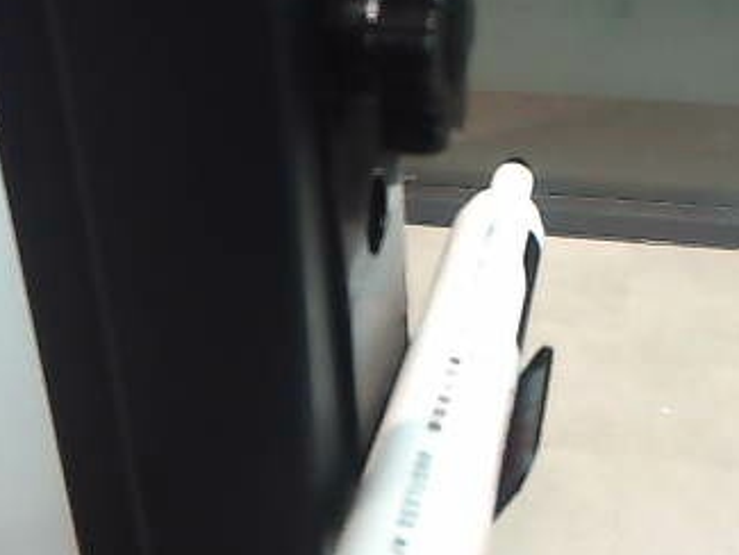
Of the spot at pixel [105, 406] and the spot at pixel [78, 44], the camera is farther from the spot at pixel [105, 406].
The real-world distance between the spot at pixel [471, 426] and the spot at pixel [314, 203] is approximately 3.6 cm.
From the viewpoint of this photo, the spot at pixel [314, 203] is 9.5 cm away.
